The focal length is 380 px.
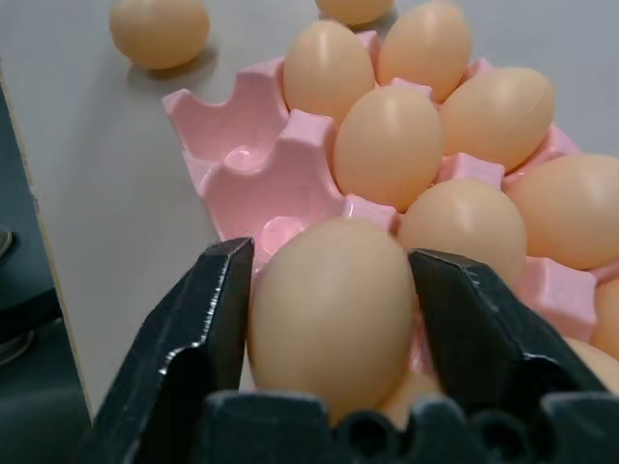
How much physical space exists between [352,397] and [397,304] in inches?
0.84

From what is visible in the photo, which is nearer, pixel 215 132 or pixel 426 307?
pixel 426 307

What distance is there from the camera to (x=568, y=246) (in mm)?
122

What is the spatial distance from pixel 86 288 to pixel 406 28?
172mm

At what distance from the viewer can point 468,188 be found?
115mm

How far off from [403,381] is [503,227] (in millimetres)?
54

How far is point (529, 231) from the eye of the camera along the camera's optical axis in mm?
126

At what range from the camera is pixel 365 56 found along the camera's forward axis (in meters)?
0.16

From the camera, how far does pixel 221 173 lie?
13.9cm

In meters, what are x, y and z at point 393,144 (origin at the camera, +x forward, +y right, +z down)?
(0.128, 0.030, -0.029)

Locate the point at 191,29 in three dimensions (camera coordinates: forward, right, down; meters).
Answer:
(0.197, -0.058, -0.105)

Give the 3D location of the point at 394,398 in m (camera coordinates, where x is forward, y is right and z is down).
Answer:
(0.080, 0.019, 0.035)

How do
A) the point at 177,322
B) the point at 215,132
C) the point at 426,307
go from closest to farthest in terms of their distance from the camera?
the point at 177,322, the point at 426,307, the point at 215,132

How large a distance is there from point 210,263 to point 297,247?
21mm

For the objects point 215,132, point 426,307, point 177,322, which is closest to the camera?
point 177,322

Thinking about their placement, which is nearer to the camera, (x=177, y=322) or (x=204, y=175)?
(x=177, y=322)

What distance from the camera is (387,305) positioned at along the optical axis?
8.0 centimetres

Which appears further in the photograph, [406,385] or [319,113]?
[319,113]

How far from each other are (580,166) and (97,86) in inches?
8.95

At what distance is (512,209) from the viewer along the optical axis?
113mm

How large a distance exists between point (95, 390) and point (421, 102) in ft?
0.50

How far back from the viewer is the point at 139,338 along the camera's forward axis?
0.06 meters

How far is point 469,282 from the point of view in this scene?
0.07m
